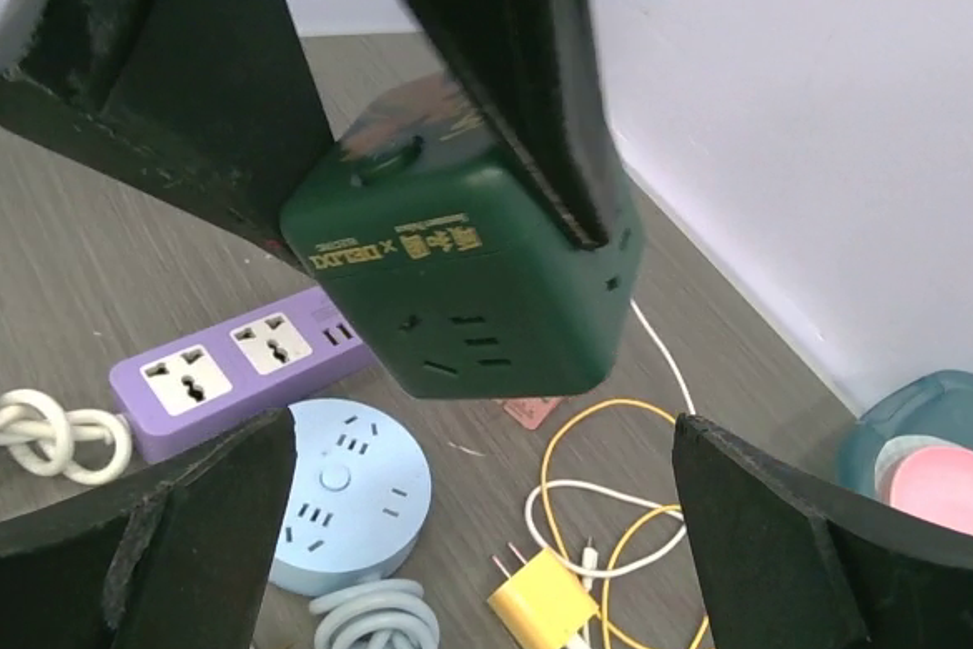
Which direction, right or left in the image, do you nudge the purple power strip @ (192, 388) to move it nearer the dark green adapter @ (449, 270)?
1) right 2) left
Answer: 1
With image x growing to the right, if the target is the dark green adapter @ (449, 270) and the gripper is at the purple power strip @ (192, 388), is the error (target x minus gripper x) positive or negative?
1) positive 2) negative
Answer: 1
